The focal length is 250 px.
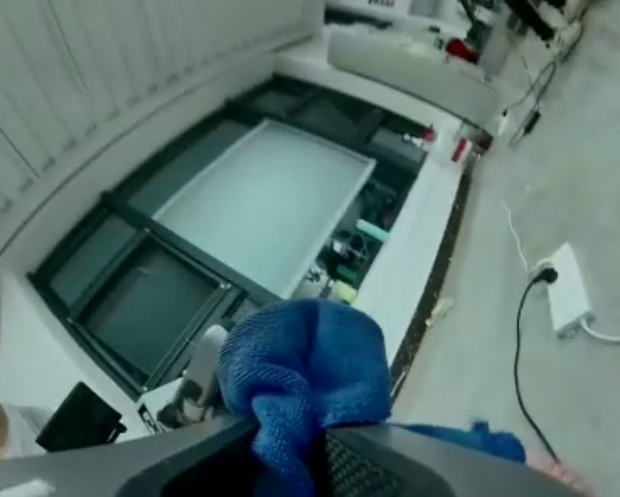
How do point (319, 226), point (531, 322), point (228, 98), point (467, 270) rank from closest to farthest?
1. point (531, 322)
2. point (467, 270)
3. point (319, 226)
4. point (228, 98)

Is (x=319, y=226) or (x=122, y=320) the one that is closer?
(x=122, y=320)

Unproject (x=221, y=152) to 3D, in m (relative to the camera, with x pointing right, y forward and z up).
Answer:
(-0.824, 2.344, 0.934)

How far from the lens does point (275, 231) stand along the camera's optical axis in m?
1.848

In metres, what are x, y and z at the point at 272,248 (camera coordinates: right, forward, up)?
(-0.263, 1.772, 0.003)

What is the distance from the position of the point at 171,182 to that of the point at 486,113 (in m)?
2.948

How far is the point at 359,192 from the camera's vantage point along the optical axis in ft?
6.986

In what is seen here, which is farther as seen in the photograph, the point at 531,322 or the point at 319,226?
the point at 319,226

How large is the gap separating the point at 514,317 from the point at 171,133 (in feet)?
9.303

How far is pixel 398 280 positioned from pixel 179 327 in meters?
1.320

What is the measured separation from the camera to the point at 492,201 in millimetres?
1218

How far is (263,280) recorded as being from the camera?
1.635m

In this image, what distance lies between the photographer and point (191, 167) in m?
2.218

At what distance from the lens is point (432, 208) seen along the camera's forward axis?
1.610 meters

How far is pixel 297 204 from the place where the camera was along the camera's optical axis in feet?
6.538

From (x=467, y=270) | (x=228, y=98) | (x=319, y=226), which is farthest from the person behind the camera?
(x=228, y=98)

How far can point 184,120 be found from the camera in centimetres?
230.2

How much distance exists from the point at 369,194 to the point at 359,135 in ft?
2.145

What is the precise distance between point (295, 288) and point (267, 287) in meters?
0.187

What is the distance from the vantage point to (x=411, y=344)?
1.126m

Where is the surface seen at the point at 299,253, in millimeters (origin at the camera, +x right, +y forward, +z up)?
(-75, 1763, -33)

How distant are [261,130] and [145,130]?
1.079 meters

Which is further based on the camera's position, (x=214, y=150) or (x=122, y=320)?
(x=214, y=150)
